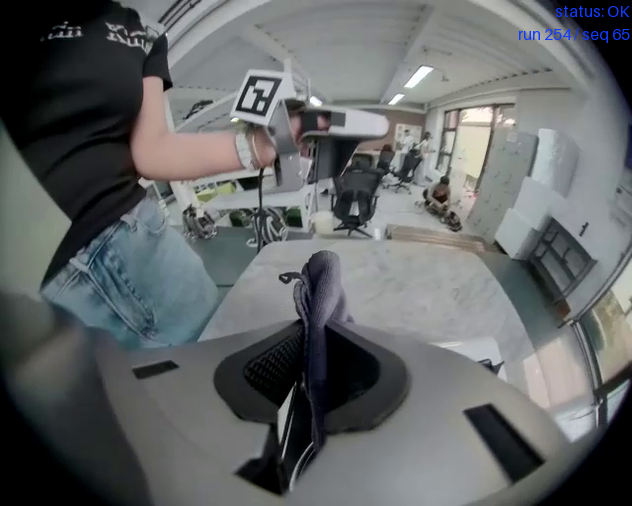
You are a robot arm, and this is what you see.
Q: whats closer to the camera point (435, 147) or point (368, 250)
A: point (368, 250)
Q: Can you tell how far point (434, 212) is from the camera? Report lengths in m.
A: 2.45 m
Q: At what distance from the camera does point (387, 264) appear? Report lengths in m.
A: 0.32 m
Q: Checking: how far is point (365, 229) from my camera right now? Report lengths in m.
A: 2.25 m
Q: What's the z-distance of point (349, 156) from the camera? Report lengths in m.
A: 0.19 m
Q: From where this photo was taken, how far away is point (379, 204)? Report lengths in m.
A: 2.92 m
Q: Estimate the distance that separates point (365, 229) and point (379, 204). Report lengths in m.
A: 1.07 m
